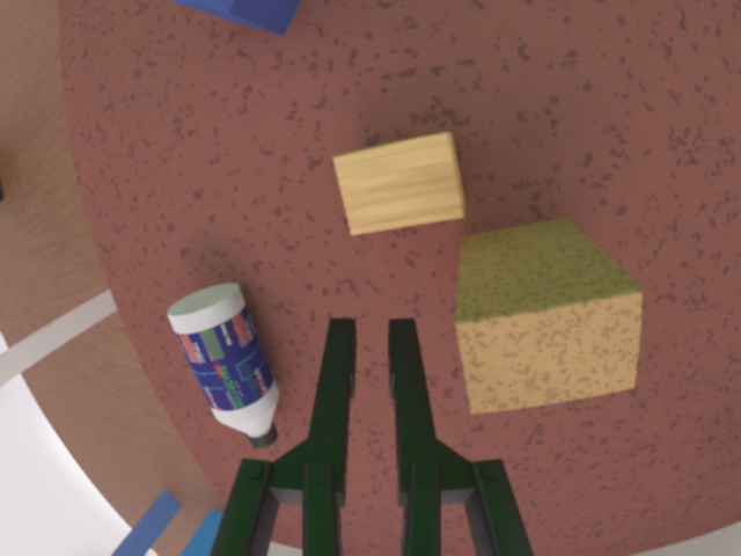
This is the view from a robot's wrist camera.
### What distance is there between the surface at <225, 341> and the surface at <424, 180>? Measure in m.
0.18 m.

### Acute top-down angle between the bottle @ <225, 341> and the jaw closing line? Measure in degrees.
77 deg.

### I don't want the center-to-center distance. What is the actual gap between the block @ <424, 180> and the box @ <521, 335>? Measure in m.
0.02 m.

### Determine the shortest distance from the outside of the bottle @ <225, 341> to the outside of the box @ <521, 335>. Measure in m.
0.17 m.

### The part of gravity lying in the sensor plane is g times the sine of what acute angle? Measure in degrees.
26 deg.

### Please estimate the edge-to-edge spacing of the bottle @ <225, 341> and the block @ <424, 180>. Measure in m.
0.12 m.

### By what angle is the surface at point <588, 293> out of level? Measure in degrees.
89 deg.

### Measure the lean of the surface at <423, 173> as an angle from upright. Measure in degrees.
90 deg.

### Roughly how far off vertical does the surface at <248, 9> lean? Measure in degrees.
0 deg.

